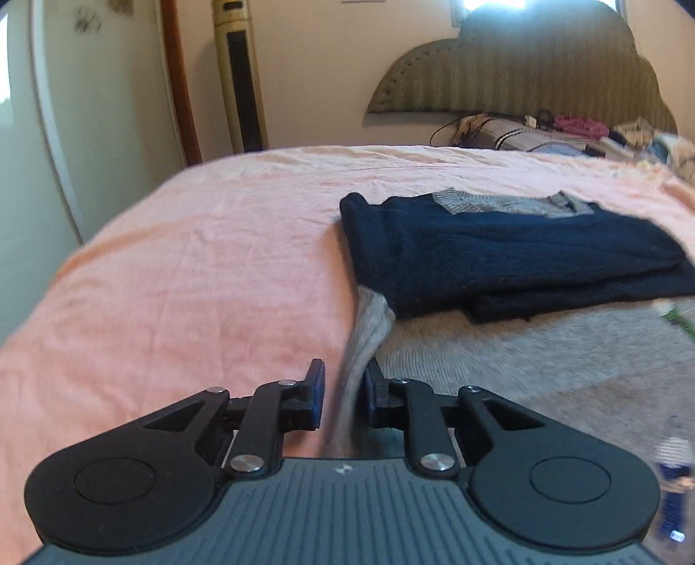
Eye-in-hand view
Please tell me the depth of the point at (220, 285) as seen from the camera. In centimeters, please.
23.4 cm
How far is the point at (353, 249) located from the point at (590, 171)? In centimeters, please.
55.5 cm
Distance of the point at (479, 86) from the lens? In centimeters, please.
104.6 cm
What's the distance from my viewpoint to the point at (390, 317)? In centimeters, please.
18.4 cm
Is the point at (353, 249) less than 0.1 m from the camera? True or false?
False
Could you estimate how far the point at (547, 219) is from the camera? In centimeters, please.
26.6 cm
